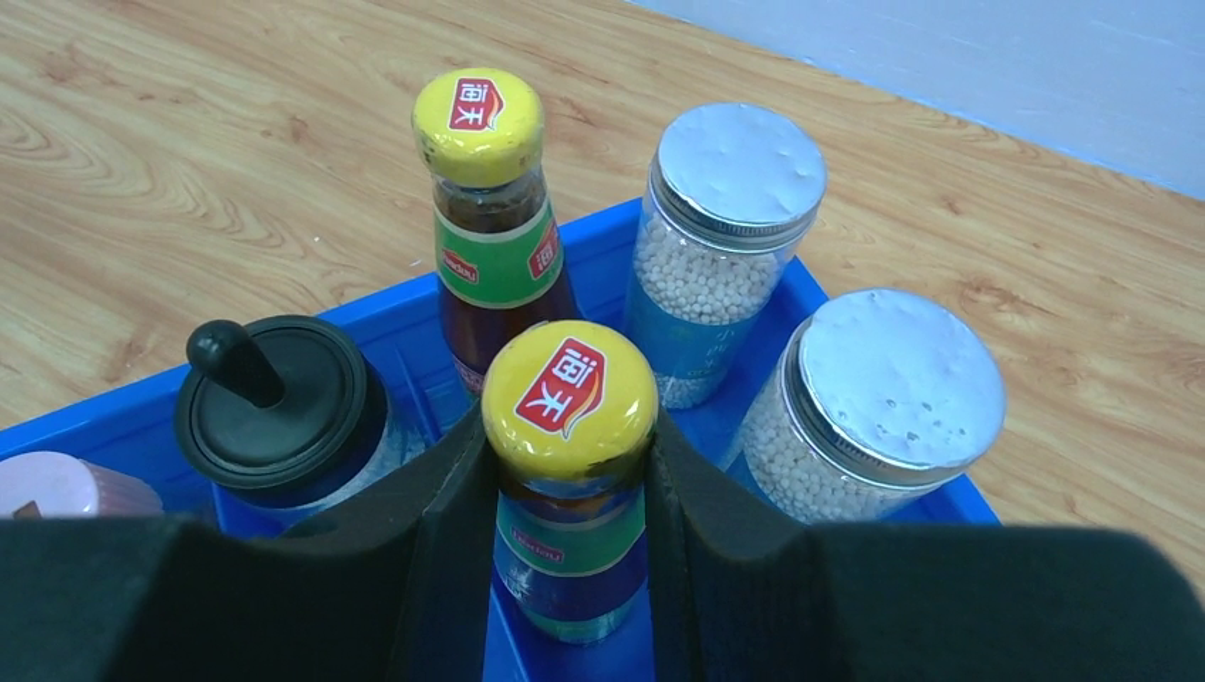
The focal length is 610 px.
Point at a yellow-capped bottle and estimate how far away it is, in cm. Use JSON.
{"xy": [479, 112], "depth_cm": 15.0}
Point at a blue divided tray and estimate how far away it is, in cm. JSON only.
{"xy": [111, 429], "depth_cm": 22.9}
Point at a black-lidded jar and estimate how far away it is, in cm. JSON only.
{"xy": [290, 429], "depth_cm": 19.3}
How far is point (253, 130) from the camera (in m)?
0.412
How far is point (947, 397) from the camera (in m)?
0.162
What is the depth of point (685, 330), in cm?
24.5
